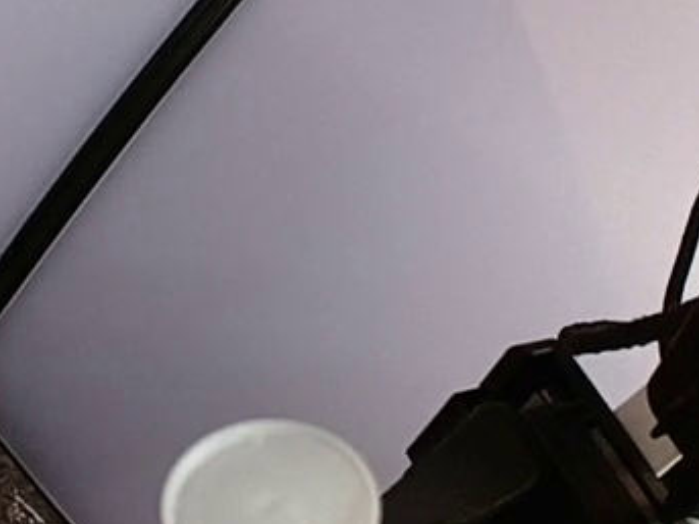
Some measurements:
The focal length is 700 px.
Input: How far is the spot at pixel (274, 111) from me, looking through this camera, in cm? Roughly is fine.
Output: 75 centimeters.
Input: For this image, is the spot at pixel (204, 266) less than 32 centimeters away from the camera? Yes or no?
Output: No.
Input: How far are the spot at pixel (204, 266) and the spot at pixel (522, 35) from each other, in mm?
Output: 418 millimeters.
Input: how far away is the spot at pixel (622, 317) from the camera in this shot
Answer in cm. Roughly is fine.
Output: 64 centimeters.
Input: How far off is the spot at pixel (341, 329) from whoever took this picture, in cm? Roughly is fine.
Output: 70 centimeters.
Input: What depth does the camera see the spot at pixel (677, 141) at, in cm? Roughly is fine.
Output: 65 centimeters.
